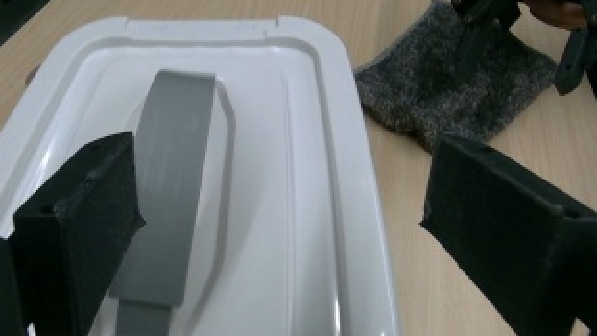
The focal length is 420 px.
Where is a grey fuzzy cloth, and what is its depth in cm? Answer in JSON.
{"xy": [419, 98], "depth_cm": 35.3}
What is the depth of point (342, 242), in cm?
15.5
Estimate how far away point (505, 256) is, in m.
0.08
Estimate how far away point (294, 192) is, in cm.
17.5
